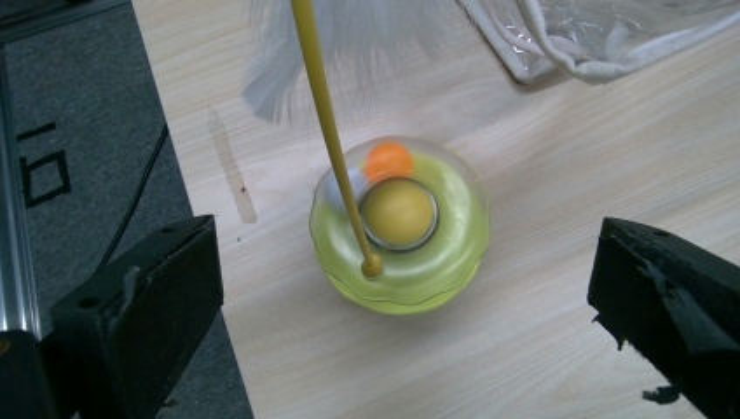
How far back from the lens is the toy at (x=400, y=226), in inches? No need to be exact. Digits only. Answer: 7
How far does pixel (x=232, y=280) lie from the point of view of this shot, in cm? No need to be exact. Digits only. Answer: 23
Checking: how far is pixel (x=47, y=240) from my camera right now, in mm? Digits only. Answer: 884
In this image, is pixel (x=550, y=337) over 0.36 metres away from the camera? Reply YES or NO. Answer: NO
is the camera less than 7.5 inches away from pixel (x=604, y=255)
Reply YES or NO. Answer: YES
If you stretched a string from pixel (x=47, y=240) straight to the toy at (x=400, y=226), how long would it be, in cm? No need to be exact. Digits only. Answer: 105
